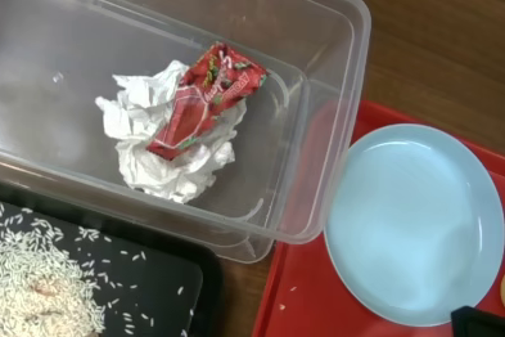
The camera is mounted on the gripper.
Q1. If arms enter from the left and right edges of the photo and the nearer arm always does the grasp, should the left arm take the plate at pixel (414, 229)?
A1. no

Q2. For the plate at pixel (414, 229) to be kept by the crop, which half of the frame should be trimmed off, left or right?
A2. left

